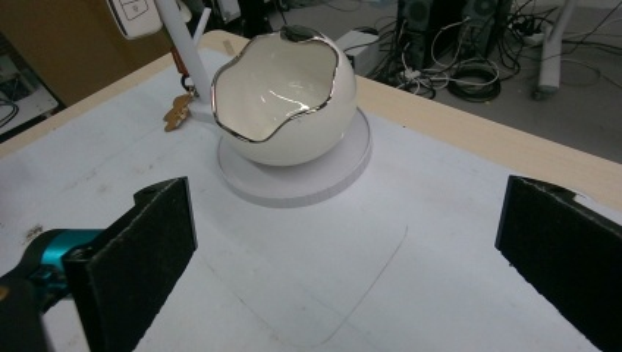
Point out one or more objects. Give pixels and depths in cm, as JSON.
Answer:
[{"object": "bowl", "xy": [283, 100], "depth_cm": 34.1}, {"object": "brown charm", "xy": [176, 112], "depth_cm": 40.7}, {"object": "white post", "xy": [179, 44], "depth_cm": 35.2}]

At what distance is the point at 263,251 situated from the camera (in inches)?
10.75

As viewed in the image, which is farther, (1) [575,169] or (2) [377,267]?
(1) [575,169]

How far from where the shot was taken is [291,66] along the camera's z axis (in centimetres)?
32.5

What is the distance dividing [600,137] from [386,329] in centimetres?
137.0

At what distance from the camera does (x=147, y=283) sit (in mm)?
68

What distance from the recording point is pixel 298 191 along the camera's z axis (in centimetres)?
29.5

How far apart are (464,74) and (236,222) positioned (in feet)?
4.889

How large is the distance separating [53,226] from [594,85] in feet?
5.892

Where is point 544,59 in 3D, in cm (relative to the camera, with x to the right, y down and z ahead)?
(101.7, -50.4, 137.5)

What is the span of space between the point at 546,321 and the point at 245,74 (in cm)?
32.2

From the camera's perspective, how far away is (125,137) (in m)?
0.410

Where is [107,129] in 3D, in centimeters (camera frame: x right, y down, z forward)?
(-27.4, -6.2, 42.8)

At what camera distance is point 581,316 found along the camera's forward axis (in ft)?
0.231

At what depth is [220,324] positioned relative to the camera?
0.237 metres

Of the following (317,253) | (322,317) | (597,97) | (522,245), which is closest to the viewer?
(522,245)

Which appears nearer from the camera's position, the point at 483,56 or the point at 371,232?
the point at 371,232

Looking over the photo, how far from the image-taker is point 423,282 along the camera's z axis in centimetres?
23.7
